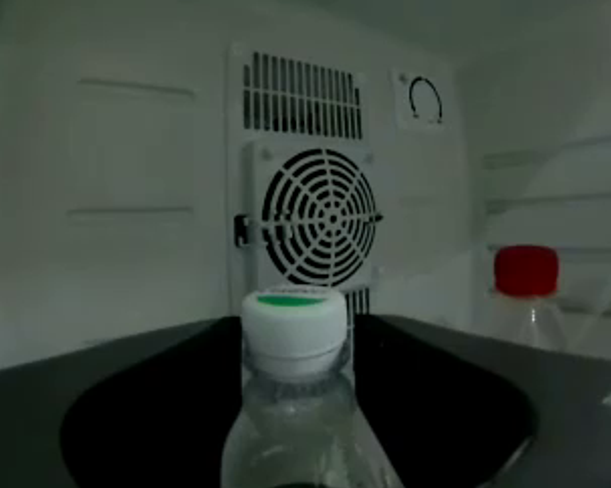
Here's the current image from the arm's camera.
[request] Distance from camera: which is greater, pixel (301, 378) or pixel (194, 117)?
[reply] Pixel (194, 117)
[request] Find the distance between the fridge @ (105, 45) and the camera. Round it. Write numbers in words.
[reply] Thirteen centimetres
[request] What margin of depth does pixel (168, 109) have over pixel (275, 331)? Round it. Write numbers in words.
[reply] Three centimetres
